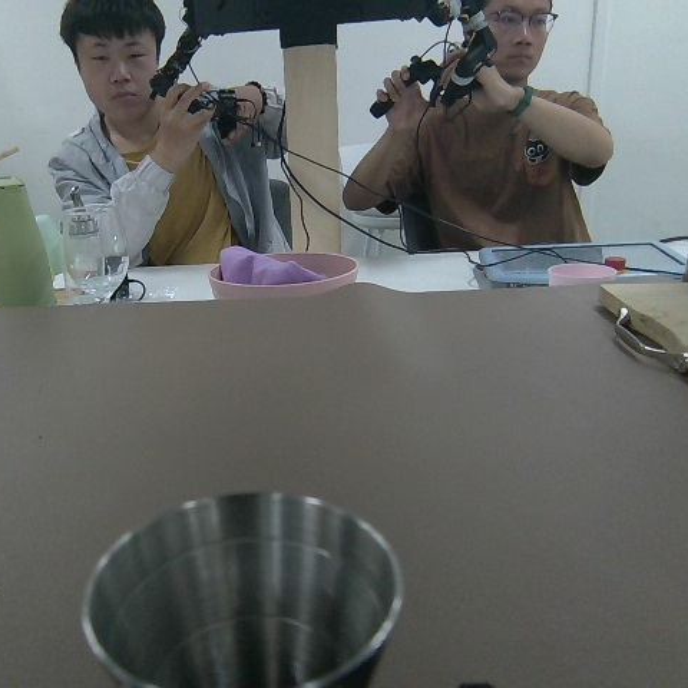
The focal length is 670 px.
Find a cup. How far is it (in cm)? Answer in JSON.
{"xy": [264, 588], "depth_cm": 12.2}
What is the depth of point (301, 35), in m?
1.163
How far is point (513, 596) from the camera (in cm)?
25.7
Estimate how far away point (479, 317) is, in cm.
59.0
